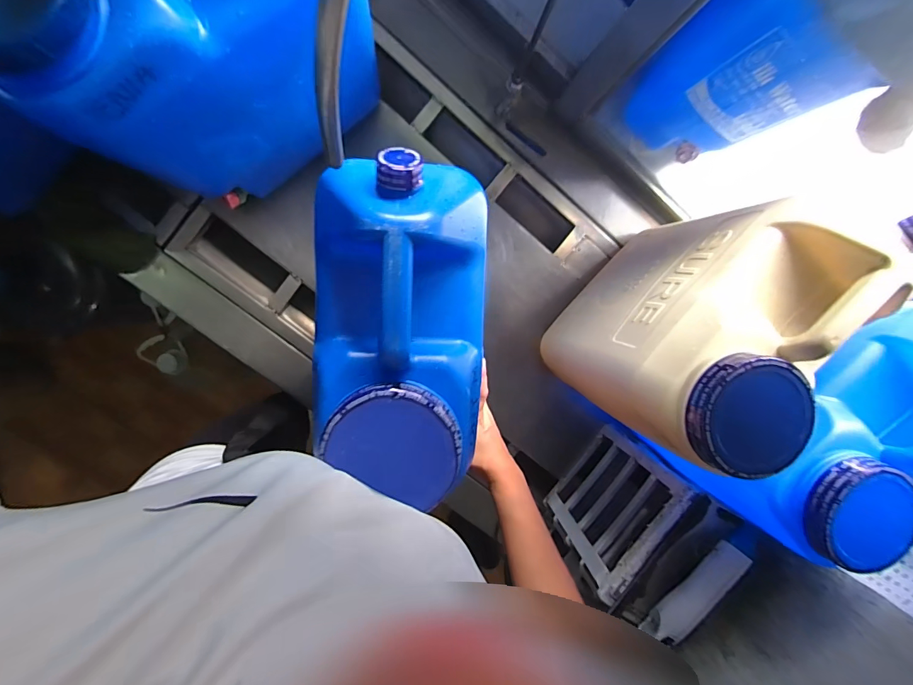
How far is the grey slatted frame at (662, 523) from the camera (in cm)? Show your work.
Edge pixels: (558, 481), (719, 602)
Actual span ~ 33.8 cm
Span in pixels = sqrt((719 - 558)**2 + (602 - 481)**2) = 201 px
Focal length ~ 410 px
Distance = focal length * actual span / span in pixels = 410 * 33.8 / 201 = 68.9 cm
